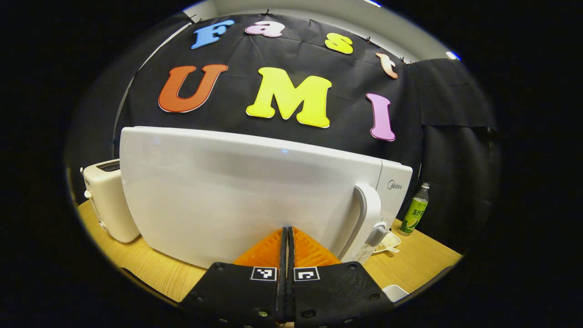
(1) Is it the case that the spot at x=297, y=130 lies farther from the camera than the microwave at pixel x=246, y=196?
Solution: Yes
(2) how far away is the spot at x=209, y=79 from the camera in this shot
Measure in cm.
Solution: Approximately 44.1cm
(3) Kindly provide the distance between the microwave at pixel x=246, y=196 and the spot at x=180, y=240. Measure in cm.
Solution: Approximately 11.3cm
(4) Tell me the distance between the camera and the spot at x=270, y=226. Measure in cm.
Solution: Approximately 12.4cm
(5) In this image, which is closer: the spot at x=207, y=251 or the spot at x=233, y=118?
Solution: The spot at x=207, y=251
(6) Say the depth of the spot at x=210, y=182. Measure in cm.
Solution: Approximately 10.6cm
